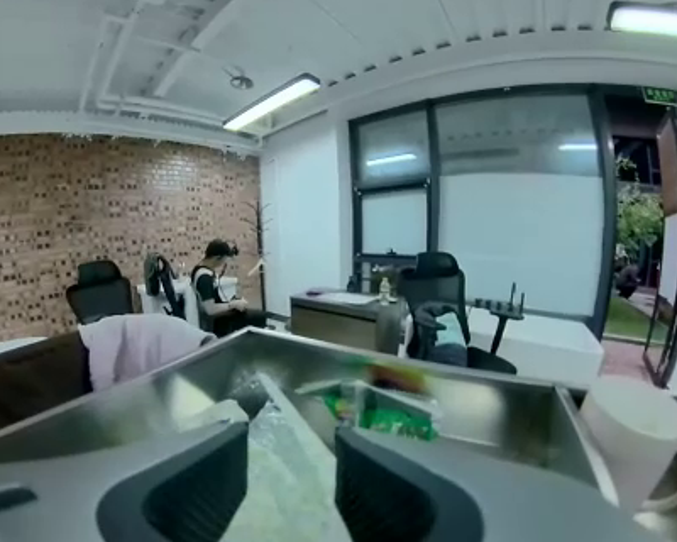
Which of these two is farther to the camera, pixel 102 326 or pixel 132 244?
pixel 132 244

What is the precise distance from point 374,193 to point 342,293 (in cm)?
145.7

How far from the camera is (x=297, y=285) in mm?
3297

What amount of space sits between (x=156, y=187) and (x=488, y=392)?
3.392 m

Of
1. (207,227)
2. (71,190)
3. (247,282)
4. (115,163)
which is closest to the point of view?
(71,190)

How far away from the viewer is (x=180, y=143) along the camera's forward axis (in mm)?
2649

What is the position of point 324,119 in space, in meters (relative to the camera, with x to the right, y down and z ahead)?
(-0.124, -1.792, 2.827)

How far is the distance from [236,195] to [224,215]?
0.348 m

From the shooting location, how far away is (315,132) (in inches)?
114.31

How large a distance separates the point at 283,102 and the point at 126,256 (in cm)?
233.9

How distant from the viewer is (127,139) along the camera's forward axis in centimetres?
214.8

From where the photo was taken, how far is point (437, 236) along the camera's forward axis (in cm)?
265.7

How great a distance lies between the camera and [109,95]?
1570 millimetres

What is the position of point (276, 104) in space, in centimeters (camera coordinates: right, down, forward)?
(-51.6, -155.1, 211.2)

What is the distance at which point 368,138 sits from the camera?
294.4 centimetres

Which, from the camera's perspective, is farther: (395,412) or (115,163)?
(115,163)

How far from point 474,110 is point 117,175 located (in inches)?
149.62

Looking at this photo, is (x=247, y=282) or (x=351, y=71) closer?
(x=351, y=71)

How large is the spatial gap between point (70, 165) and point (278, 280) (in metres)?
2.892

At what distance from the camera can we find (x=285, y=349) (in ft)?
0.949

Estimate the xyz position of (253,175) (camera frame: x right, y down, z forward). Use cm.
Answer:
(-120.9, -142.4, 350.2)

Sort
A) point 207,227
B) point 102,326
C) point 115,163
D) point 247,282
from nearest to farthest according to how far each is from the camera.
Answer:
1. point 102,326
2. point 115,163
3. point 207,227
4. point 247,282

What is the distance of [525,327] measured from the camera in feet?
6.044
